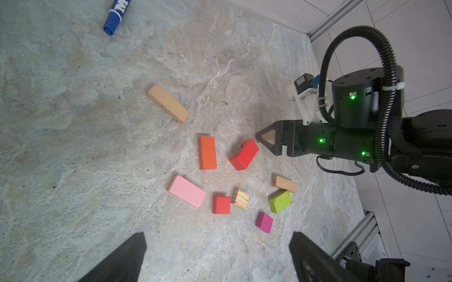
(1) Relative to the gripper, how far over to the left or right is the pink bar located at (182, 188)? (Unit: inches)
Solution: 2.2 to the left
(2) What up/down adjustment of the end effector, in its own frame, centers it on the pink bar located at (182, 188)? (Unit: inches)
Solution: 3.3 down
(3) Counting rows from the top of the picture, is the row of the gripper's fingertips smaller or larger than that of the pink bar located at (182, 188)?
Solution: Larger
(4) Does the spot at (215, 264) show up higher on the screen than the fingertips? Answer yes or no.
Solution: No
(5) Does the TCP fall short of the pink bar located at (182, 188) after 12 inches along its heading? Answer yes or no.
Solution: No
